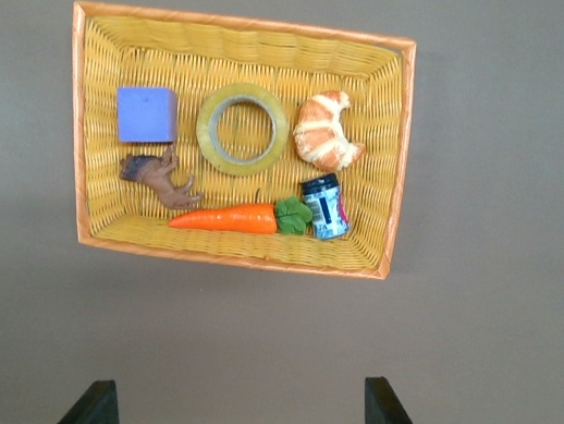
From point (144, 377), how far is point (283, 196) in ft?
1.099

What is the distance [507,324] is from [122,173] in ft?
1.871

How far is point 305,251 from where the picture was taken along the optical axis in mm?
542

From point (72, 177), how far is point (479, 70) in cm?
55.4

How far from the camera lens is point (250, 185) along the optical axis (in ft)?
1.866

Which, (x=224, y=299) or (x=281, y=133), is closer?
(x=281, y=133)

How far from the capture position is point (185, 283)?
23.03 inches

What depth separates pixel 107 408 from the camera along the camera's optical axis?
137 millimetres

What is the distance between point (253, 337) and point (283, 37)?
15.58 inches

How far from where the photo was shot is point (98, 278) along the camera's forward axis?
0.583 metres

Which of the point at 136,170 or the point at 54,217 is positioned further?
the point at 54,217

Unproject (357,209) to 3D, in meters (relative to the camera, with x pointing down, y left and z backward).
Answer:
(-0.002, -0.101, -0.569)

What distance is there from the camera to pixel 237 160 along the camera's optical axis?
551 millimetres

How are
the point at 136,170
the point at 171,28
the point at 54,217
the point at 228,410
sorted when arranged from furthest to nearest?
the point at 228,410 > the point at 54,217 > the point at 136,170 > the point at 171,28

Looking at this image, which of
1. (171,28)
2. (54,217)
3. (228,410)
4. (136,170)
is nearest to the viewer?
(171,28)

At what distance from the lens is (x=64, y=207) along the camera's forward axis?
57.0 centimetres

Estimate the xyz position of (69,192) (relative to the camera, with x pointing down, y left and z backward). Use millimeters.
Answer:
(-27, 291, -568)

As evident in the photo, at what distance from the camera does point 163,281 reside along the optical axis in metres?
0.584

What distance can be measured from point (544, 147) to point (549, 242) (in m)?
0.129

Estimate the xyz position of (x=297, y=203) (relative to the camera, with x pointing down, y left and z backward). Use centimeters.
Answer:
(-1.1, -1.9, -53.6)

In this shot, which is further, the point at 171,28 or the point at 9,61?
the point at 9,61

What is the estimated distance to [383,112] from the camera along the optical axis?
529mm

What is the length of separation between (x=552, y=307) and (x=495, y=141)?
0.826 feet
